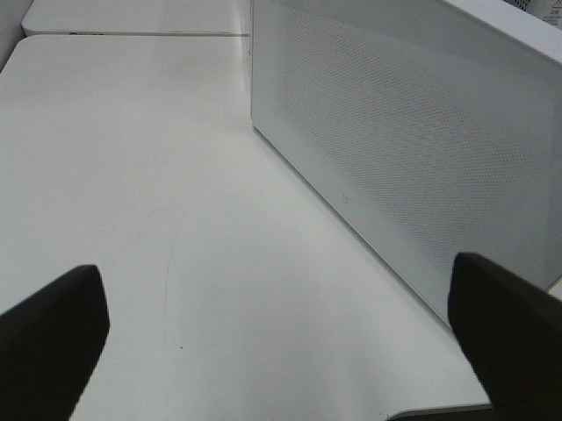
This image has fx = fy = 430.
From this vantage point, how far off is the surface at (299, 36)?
39.0 cm
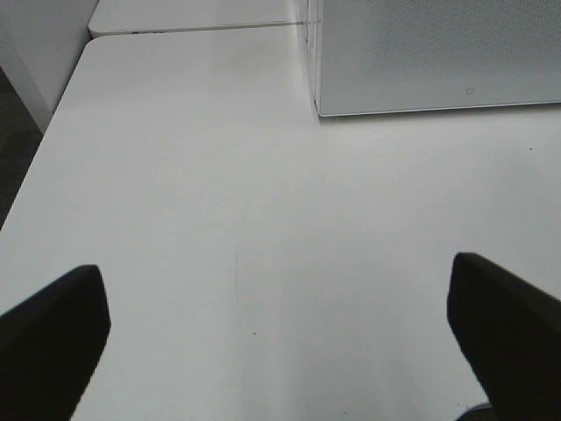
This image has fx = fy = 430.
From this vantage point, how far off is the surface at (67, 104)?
59.3 cm
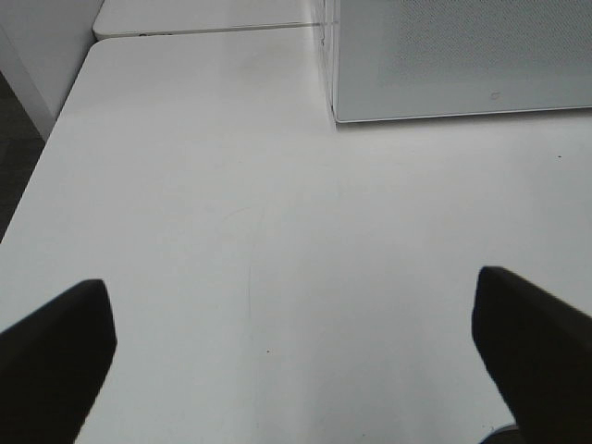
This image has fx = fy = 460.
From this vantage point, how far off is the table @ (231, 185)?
49.5 cm
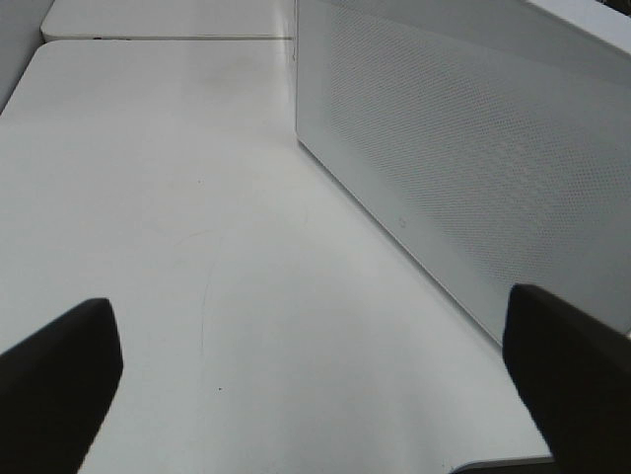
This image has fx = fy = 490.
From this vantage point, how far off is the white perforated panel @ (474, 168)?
33.3 cm
